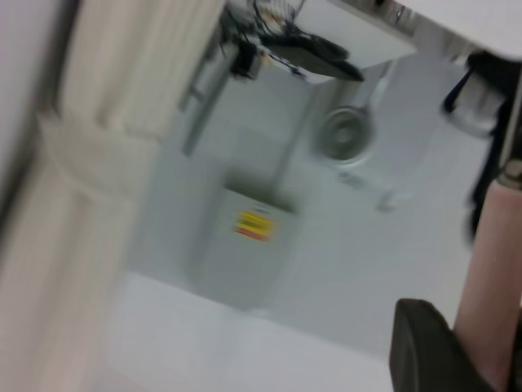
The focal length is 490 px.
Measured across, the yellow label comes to 0.21 m.
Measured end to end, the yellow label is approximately 0.31 m.
